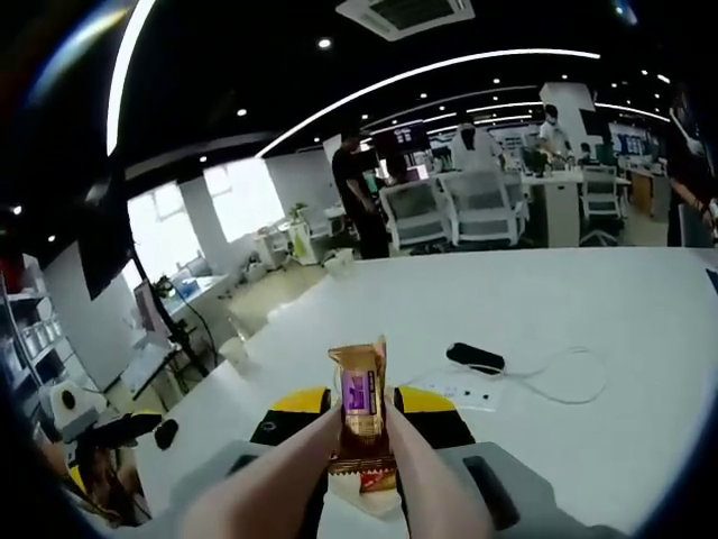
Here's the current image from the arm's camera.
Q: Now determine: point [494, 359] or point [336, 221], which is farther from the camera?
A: point [336, 221]
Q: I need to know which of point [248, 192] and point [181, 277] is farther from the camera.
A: point [248, 192]
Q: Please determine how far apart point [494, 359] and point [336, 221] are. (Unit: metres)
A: 3.41
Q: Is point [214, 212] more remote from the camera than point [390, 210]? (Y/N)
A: Y
